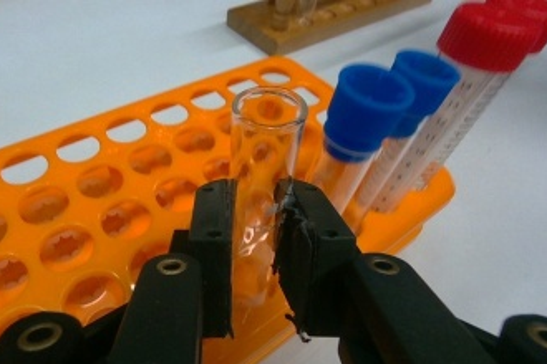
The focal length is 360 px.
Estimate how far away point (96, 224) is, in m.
0.131
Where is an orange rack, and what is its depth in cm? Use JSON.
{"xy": [24, 232], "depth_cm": 12.7}
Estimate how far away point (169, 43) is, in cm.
30.6
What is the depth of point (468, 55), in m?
0.091
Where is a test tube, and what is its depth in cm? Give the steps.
Pixel: (375, 95)
Edges: (315, 184), (386, 70)
Size in pixels = √((386 − 315)² + (184 − 70)²) = 134 px
Actual size ≈ 2.9 cm
Distance = focal length × actual size / size in pixels = 360 × 2.9 / 134 = 7.8 cm
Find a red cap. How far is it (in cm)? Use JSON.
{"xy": [489, 37], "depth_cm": 8.7}
